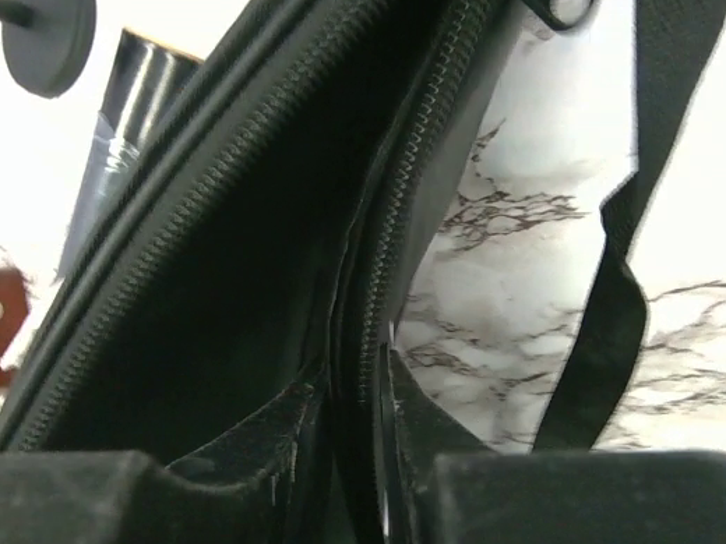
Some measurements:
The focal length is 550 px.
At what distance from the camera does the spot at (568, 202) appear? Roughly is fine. 242 millimetres.
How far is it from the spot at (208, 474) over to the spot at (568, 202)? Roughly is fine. 212 millimetres.
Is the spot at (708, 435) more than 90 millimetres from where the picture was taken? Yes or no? Yes.
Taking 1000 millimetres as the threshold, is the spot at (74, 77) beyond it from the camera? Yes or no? No.
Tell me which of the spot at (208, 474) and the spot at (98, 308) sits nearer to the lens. The spot at (208, 474).
